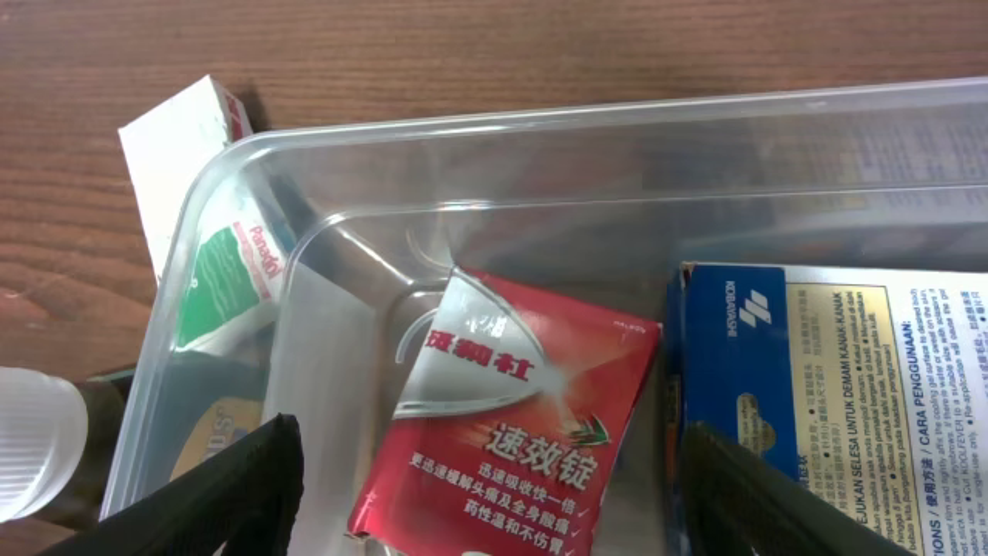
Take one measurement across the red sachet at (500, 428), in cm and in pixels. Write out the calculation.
Physical span: about 6.3 cm
Edges: (402, 397), (614, 465)
Span in the image = sqrt((614 - 402)^2 + (465 - 397)^2) = 223 px
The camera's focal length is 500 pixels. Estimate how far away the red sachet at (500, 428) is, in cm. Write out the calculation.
Distance = focal length * physical span / span in the image = 500 * 6.3 / 223 = 14.1 cm
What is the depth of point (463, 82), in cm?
23.2
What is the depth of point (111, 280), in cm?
22.8
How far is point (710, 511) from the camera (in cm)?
8.3
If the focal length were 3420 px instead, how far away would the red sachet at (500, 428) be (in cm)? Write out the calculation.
Distance = focal length * physical span / span in the image = 3420 * 6.3 / 223 = 96.6 cm
